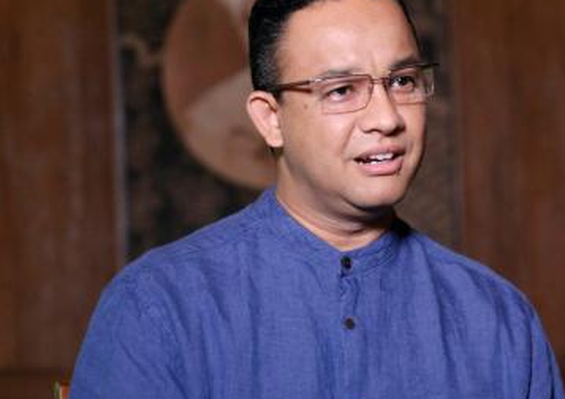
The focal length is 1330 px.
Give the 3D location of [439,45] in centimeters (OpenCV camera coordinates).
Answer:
(43, -43, 369)

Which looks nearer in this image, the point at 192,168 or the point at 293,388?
the point at 293,388

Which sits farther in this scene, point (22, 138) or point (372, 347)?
point (22, 138)

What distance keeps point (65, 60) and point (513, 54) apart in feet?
4.05

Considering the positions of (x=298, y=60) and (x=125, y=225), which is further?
(x=125, y=225)

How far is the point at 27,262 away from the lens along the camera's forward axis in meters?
3.68

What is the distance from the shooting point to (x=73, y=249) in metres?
3.68

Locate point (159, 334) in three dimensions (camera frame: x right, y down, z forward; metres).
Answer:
(-0.17, 0.19, 1.84)

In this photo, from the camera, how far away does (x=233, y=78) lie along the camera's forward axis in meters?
3.71

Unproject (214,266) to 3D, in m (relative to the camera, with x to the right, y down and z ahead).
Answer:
(-0.10, 0.10, 1.96)

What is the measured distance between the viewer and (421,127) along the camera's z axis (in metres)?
1.90

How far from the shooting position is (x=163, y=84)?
12.1ft

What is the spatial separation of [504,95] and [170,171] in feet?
3.13

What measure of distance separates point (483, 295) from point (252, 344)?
0.39m

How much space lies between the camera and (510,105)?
3728 mm

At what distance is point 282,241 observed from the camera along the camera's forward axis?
1.99 metres

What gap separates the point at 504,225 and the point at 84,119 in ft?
3.93

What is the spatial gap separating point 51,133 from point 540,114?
4.45 ft

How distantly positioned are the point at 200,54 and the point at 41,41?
427 millimetres

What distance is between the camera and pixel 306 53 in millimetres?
1894

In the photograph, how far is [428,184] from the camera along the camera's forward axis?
12.1ft
